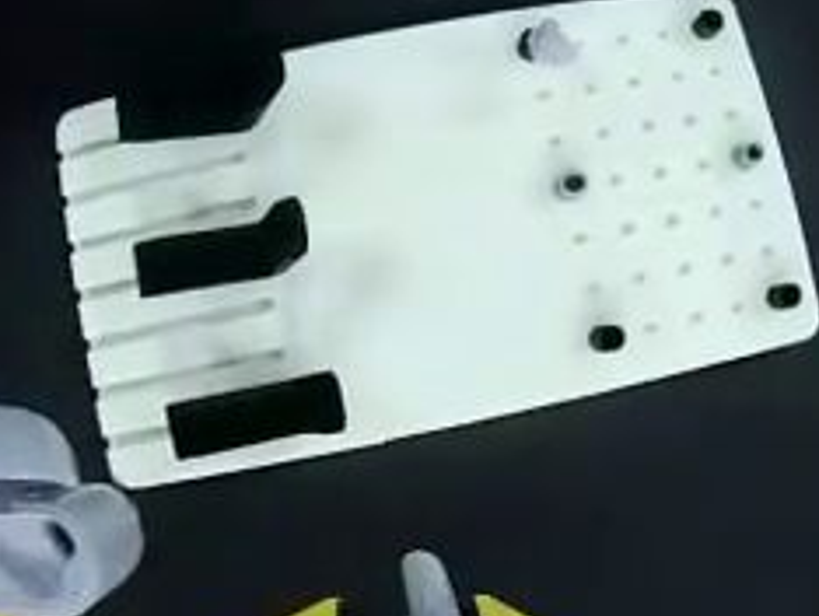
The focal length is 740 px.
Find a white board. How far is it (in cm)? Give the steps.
Position in the image: (512, 208)
Edge pixels: (387, 34), (471, 421)
Size in pixels = √((471 - 387)² + (421 - 34)²) = 396 px
True size ≈ 15.6 cm
Distance from the camera = focal length × true size / size in pixels = 740 × 15.6 / 396 = 29.2 cm
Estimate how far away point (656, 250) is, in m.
0.281
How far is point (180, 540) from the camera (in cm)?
27.7
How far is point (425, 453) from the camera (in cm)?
28.2
